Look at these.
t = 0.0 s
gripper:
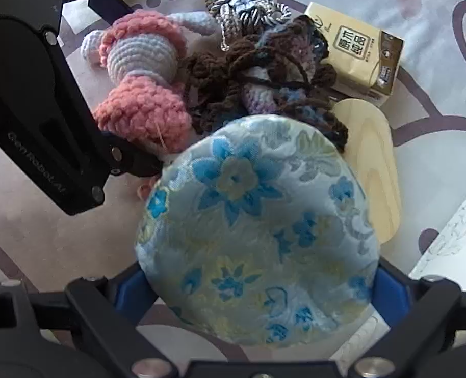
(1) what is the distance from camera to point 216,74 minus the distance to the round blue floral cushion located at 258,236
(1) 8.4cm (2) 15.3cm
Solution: (1) 8.4cm
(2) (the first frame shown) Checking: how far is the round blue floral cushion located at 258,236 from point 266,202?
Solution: 1.1cm.
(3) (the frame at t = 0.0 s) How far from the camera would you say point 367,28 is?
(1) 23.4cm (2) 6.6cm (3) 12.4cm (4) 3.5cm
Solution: (1) 23.4cm
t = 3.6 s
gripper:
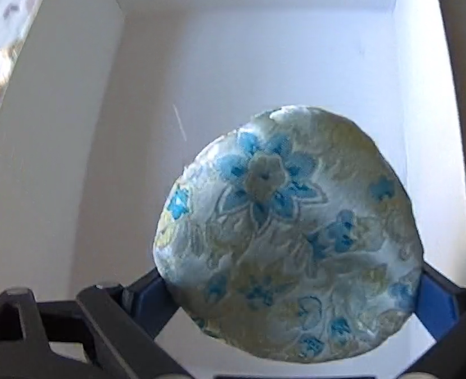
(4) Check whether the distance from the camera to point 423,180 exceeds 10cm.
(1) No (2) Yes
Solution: (2) Yes
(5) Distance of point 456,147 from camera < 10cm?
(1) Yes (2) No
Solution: (2) No
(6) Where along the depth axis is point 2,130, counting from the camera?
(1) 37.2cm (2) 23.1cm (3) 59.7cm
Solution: (2) 23.1cm
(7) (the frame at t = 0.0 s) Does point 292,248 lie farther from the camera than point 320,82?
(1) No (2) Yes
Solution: (1) No
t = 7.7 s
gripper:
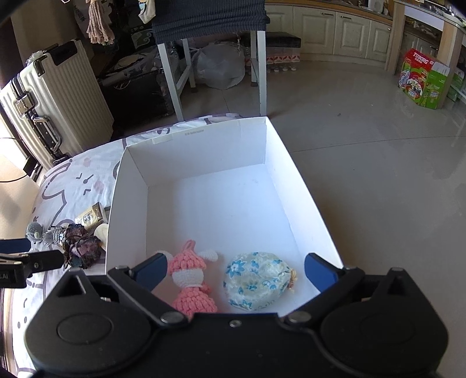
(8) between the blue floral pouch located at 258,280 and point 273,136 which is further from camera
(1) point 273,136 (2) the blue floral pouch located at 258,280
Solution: (1) point 273,136
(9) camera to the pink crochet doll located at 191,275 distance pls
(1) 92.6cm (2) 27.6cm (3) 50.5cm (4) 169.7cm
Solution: (2) 27.6cm
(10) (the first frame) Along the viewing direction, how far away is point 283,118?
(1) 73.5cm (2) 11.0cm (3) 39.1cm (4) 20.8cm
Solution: (2) 11.0cm
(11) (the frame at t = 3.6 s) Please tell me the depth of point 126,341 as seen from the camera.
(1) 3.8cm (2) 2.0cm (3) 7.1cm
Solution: (3) 7.1cm
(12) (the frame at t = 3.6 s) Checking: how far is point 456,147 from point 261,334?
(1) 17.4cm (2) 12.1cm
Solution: (2) 12.1cm
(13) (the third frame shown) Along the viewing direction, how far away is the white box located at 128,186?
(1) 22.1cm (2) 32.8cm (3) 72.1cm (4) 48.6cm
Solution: (2) 32.8cm
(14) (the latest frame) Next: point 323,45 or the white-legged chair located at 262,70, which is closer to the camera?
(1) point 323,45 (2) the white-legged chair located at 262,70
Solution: (2) the white-legged chair located at 262,70
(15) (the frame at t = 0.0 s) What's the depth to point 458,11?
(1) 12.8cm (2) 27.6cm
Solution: (2) 27.6cm
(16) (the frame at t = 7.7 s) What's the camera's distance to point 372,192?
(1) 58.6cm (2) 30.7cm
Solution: (1) 58.6cm
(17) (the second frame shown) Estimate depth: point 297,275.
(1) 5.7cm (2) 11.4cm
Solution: (2) 11.4cm
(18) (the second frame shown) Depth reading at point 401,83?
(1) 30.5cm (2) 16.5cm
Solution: (1) 30.5cm
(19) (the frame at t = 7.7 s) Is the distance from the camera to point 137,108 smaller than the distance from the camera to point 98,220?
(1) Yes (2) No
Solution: (2) No
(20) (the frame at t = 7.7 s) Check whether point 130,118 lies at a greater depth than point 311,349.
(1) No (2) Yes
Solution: (2) Yes
